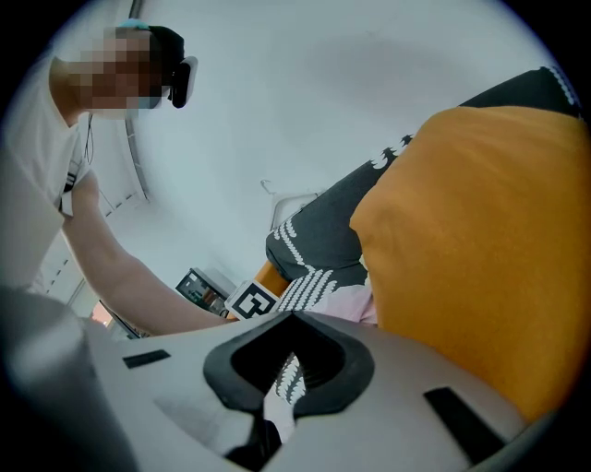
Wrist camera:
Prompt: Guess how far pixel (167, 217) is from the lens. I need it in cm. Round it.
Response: 165 centimeters.

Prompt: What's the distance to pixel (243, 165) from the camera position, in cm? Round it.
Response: 61 centimeters.

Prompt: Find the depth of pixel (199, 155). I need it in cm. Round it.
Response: 69 centimeters.

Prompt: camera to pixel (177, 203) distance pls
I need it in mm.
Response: 1298 millimeters.

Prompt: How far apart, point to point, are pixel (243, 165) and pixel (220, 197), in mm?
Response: 349 millimeters.

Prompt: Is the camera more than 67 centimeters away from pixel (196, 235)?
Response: Yes.

